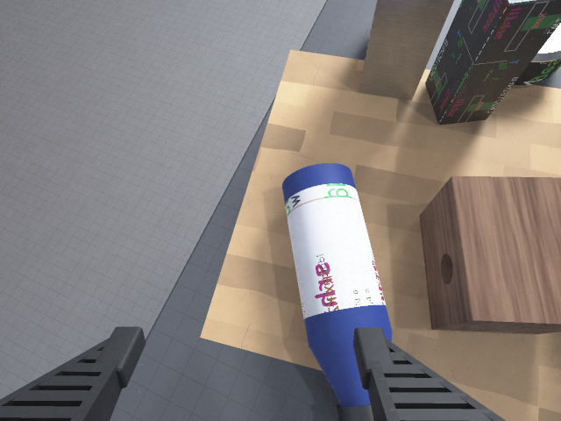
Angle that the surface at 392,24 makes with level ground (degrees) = 90°
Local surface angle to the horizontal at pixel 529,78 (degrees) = 90°
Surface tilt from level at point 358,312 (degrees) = 11°
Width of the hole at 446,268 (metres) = 0.02 m
